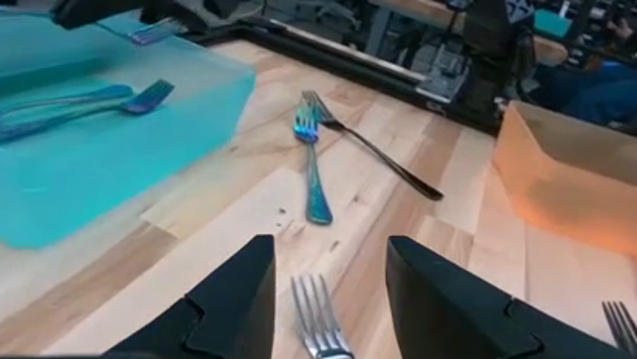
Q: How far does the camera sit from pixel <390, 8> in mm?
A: roughly 1853 millimeters
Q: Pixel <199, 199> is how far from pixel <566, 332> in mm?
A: roughly 307 millimeters
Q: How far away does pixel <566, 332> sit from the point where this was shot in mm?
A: roughly 67 millimeters
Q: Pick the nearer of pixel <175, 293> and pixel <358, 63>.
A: pixel <175, 293>
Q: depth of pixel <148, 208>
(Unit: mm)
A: roughly 324 millimeters
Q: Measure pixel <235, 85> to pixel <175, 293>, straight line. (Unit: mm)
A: roughly 184 millimeters
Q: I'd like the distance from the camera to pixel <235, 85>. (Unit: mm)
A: roughly 389 millimeters
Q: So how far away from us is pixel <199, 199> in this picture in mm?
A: roughly 351 millimeters
